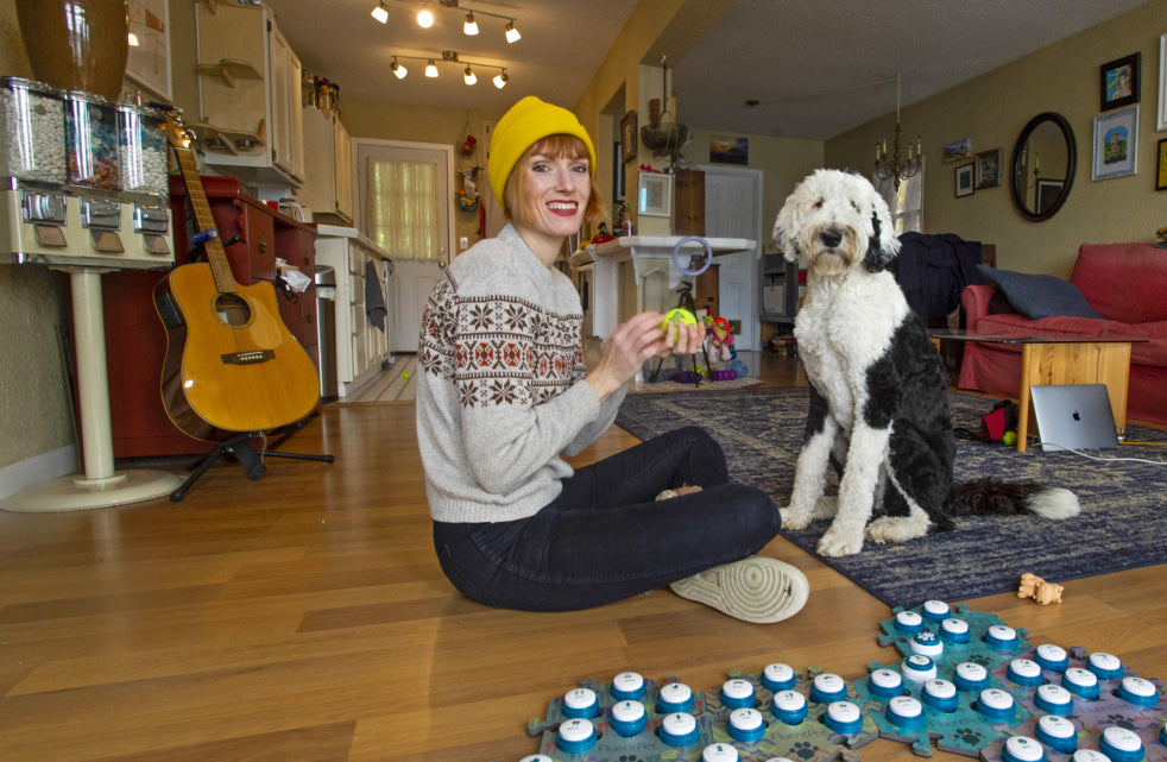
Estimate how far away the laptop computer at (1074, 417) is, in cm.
244.1
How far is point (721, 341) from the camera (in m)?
3.44
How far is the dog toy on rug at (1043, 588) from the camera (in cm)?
116.8
